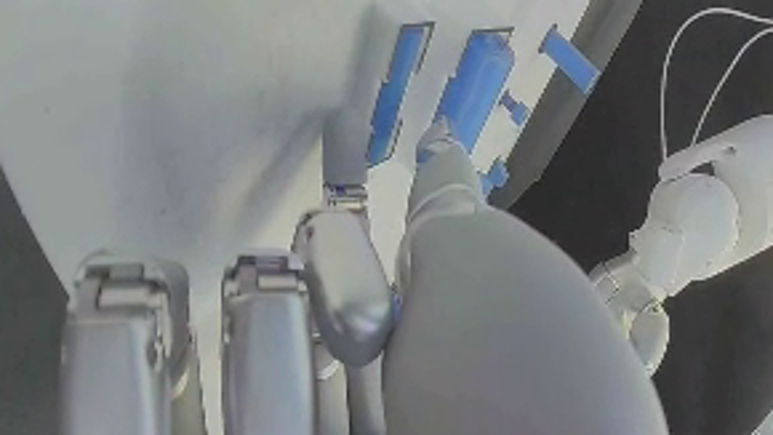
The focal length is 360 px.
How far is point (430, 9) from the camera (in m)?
0.133
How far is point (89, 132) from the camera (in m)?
0.064
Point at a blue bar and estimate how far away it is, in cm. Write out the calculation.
Position in the image: (486, 60)
Edges: (453, 77), (497, 97)
Apparent size = √((497 − 453)² + (97 − 77)²) = 48 px
Physical size ≈ 2.0 cm
Depth = focal length × physical size / apparent size = 360 × 2.0 / 48 = 15.0 cm
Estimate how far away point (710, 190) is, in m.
0.278
